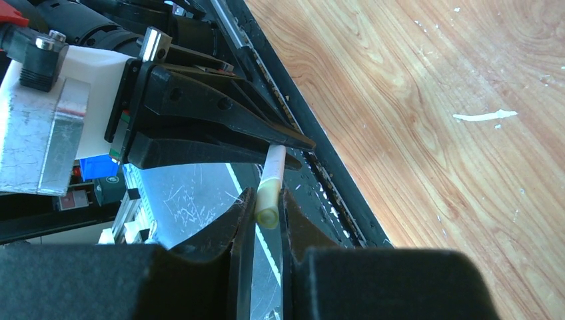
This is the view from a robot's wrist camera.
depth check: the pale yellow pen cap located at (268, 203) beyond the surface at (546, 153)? No.
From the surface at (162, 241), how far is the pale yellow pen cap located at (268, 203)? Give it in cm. 56.7
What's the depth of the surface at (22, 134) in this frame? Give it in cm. 10.0
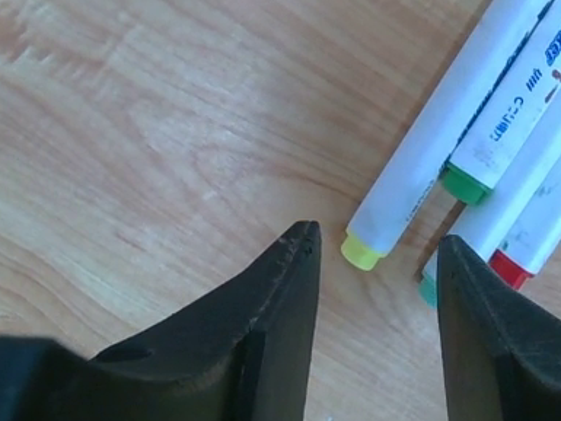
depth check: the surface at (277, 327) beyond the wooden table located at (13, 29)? No.
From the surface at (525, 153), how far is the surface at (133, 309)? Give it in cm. 11.2
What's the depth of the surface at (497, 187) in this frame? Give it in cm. 15.4
